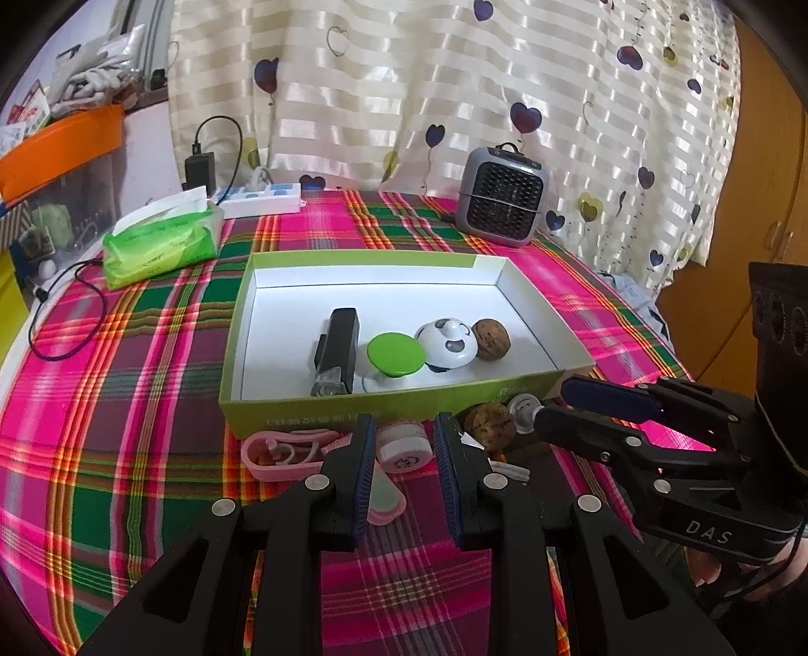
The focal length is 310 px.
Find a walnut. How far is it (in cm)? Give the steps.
Position in the image: (491, 338)
Opposite edges: (488, 318), (496, 360)
Size in the image = √((496 − 488)² + (360 − 318)²) = 43 px
Physical size ≈ 3.1 cm
Depth = focal length × physical size / size in the image = 310 × 3.1 / 43 = 22.3 cm
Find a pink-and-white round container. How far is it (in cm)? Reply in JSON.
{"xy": [404, 449], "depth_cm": 14.0}
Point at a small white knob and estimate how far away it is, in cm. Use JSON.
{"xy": [524, 407], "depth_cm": 18.2}
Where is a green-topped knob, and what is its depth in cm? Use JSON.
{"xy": [395, 354], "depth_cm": 17.6}
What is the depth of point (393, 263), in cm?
26.8
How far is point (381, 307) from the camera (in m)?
0.255
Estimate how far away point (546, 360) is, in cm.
24.4
